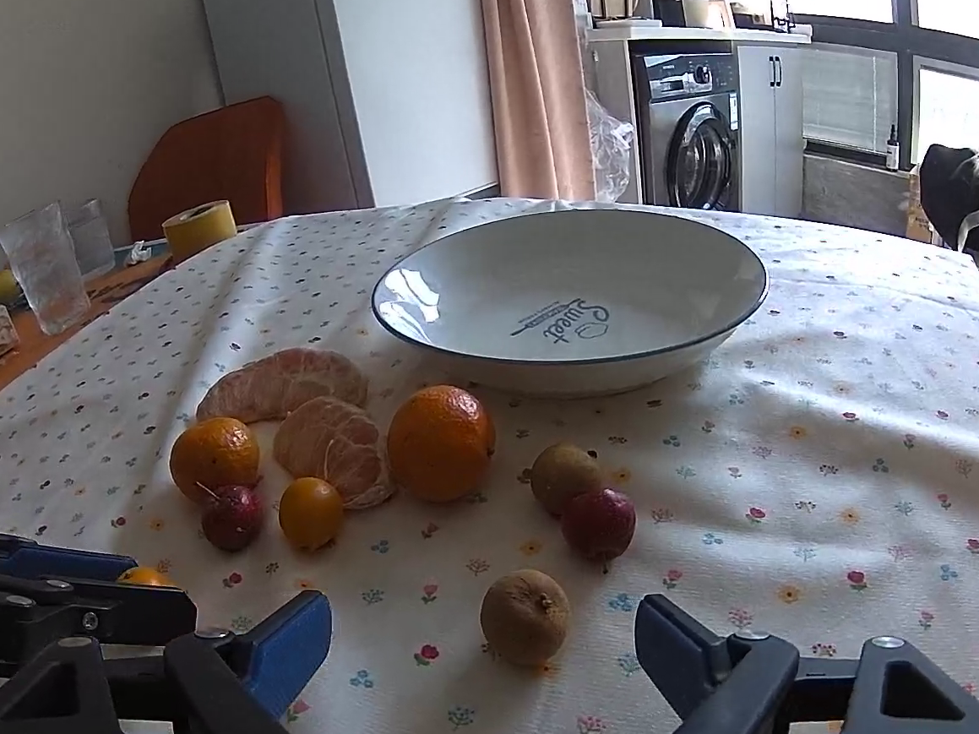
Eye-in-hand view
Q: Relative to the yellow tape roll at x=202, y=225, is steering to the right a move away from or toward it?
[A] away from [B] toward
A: A
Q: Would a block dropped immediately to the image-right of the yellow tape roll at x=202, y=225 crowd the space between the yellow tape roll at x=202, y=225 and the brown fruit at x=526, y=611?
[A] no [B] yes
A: B
